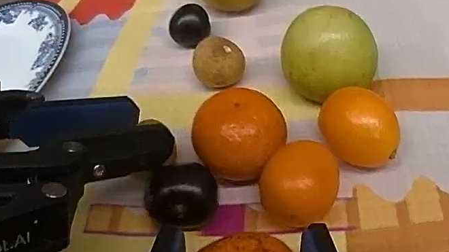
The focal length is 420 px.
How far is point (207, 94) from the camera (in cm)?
22.8
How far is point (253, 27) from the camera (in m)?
0.27
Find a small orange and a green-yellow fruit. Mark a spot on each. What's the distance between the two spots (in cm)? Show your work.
Small orange: pixel (237, 129), depth ≈ 16.5 cm
Green-yellow fruit: pixel (328, 49), depth ≈ 18.6 cm
Difference in the image plane ≈ 5.4 cm
Depth difference = 18.6 - 16.5 = 2.1 cm
Total distance = √(difference in the image plane² + depth difference²) = √(5.4² + 2.1²) = 5.8 cm
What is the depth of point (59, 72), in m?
0.27
